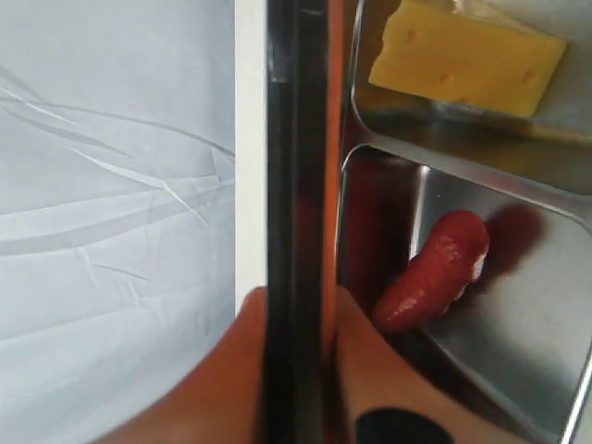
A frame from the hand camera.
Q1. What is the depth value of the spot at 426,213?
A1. Along the camera's viewing axis, the spot at 426,213 is 10.4 in out.

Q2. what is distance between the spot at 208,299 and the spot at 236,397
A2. The estimated distance from the spot at 236,397 to the spot at 208,299 is 24.6 in.

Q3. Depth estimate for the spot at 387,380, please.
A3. The distance from the camera to the spot at 387,380 is 2.9 in.

